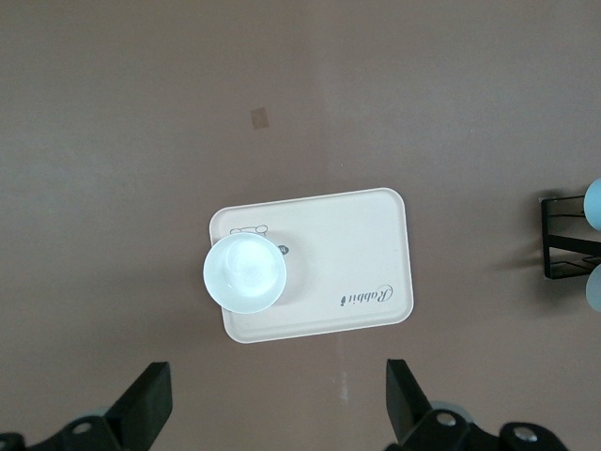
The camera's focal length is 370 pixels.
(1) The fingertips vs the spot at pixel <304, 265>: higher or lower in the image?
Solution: The fingertips are lower in the image.
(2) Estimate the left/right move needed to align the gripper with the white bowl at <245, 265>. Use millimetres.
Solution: Something like 79 mm left.
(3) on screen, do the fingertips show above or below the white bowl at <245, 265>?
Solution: In the image, the fingertips are below the white bowl at <245, 265>.
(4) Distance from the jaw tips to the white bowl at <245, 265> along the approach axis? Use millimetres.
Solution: Around 395 mm to go.
